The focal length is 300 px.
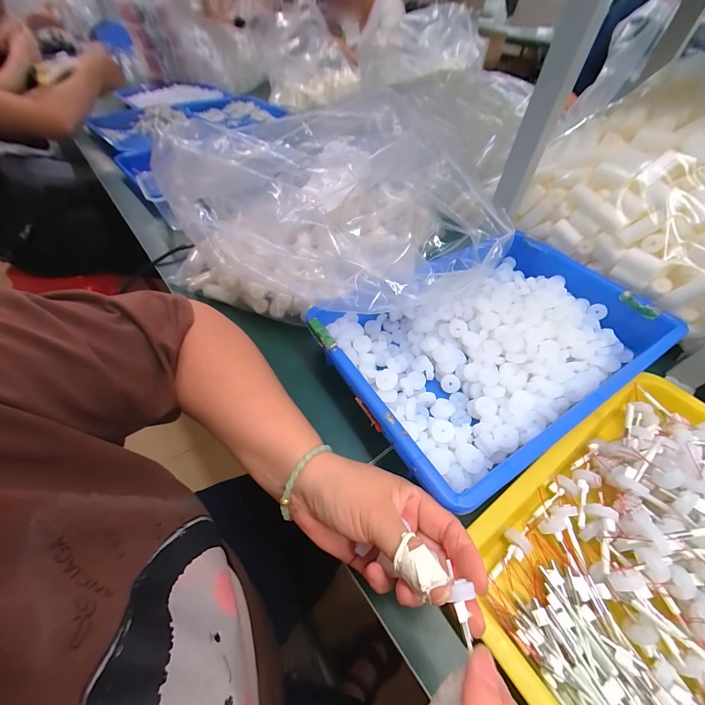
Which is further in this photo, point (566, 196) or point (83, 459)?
point (566, 196)

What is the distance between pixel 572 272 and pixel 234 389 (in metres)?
0.460

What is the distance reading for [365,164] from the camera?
0.363m

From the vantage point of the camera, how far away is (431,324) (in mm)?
380

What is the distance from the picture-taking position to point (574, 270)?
41.9cm

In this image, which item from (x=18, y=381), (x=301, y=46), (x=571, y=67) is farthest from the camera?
(x=301, y=46)

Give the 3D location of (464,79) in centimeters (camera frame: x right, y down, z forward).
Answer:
(21.3, -51.8, 57.8)

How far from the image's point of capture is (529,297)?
1.243ft

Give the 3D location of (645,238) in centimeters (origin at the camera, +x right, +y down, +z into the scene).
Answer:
(34.4, -13.3, 35.6)

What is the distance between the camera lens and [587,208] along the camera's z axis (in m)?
0.397

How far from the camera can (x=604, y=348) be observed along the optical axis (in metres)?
0.345

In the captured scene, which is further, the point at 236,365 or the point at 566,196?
the point at 566,196

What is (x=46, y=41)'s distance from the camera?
141.3cm

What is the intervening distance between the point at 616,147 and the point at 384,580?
547mm

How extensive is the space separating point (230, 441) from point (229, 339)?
3.90 inches

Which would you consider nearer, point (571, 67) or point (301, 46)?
point (571, 67)

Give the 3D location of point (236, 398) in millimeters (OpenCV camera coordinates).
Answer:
(-103, 40, 269)

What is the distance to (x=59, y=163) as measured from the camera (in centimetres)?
127.8

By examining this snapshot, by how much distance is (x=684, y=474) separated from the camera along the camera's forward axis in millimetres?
236

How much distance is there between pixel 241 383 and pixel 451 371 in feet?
0.740

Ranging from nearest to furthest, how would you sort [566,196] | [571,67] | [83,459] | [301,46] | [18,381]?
[83,459]
[18,381]
[571,67]
[566,196]
[301,46]

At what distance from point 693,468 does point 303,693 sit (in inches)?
20.85

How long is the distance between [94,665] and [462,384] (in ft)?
1.123
